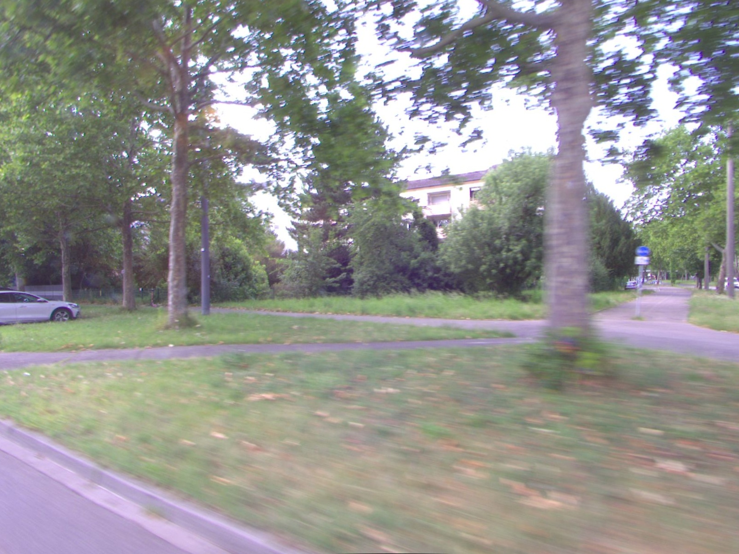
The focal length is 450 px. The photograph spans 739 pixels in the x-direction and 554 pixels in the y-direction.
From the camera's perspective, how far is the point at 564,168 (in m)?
5.73

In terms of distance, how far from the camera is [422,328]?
13686mm

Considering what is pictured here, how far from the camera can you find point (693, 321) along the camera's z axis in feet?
55.4

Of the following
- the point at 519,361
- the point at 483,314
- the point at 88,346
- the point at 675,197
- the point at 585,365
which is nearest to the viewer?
the point at 585,365

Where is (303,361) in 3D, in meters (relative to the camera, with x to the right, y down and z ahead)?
(-1.06, 1.31, 7.37)

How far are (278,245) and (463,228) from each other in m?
29.0

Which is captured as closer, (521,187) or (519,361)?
(519,361)

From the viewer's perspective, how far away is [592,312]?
5.71 meters

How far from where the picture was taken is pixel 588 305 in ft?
18.4

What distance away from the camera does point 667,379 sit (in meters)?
6.03

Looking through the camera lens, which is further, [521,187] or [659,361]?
[521,187]

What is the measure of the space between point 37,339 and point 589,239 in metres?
12.7

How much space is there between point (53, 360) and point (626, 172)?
1271 cm

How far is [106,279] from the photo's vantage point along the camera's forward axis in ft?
150

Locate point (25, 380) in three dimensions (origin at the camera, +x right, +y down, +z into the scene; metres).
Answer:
(-4.99, 1.45, 6.82)

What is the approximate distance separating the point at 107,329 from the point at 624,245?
44924 mm

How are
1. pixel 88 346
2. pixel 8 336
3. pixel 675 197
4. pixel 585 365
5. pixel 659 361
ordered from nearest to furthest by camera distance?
pixel 585 365, pixel 659 361, pixel 88 346, pixel 8 336, pixel 675 197

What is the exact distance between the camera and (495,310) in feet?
60.1

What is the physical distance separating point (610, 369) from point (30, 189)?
73.5 ft

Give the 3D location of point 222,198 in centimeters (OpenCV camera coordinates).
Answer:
(-741, -382, 2339)

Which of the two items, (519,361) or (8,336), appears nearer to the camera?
(519,361)

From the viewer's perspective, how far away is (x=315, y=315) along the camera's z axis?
18.2 meters

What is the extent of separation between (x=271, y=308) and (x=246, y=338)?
1360cm
